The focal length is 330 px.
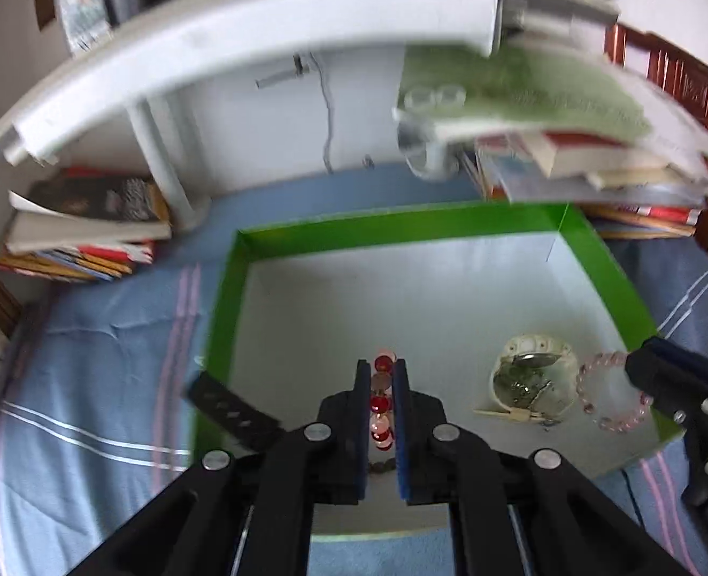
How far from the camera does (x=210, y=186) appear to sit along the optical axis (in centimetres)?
43.8

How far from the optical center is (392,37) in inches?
4.08

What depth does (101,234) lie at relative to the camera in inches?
11.44

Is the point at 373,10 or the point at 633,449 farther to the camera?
the point at 633,449

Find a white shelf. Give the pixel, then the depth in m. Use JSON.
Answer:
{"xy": [251, 37], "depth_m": 0.096}

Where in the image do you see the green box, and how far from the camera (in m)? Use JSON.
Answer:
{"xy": [390, 221], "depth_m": 0.237}

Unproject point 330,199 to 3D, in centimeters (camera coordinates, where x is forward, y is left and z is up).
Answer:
(40.4, 3.1, 11.1)

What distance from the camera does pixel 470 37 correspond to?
0.10 metres

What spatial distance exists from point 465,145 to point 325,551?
468 millimetres

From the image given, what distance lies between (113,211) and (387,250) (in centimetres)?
32.7

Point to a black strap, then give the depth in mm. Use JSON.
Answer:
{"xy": [232, 414], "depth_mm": 136}

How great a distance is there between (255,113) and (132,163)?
20.0 cm

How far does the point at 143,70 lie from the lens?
9.5cm

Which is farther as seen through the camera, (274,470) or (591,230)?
(591,230)

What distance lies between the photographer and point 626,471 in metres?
0.14

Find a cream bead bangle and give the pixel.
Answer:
[534, 379]

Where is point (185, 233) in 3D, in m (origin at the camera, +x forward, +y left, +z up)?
(0.380, 0.217, 0.069)

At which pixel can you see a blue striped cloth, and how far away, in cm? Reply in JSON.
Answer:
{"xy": [106, 353], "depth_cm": 26.7}

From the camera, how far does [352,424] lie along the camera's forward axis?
8.9 centimetres

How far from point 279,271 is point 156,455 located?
0.603ft

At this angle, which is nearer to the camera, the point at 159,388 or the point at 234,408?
the point at 234,408

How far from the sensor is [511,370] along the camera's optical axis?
0.660 ft
